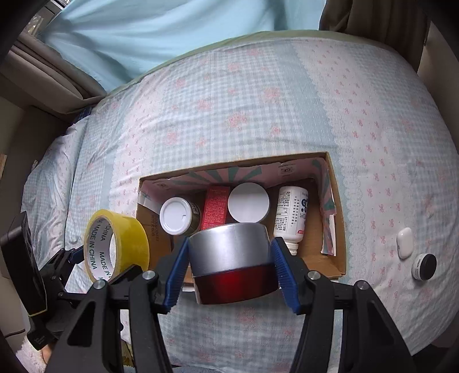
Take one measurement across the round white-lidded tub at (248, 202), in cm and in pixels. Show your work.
Physical size ≈ 6.8 cm
Opposite edges: (227, 202), (269, 202)
Size in the image = 269 - 227 = 42 px
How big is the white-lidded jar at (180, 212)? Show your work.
Physical size ≈ 6.8 cm
Opposite edges: (170, 235), (187, 200)
Size in the image = sqrt((187 - 170)^2 + (235 - 200)^2) = 39 px
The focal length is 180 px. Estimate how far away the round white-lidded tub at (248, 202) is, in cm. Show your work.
Depth = focal length * physical size / size in the image = 180 * 6.8 / 42 = 29.1 cm
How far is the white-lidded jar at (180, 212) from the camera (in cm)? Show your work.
Depth = focal length * physical size / size in the image = 180 * 6.8 / 39 = 31.4 cm
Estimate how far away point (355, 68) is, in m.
0.290
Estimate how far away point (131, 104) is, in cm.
50.5
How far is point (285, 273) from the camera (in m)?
0.080
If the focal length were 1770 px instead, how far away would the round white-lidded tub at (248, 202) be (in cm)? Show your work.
Depth = focal length * physical size / size in the image = 1770 * 6.8 / 42 = 286.6 cm
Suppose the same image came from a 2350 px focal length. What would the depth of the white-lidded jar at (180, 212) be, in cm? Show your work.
Depth = focal length * physical size / size in the image = 2350 * 6.8 / 39 = 409.7 cm
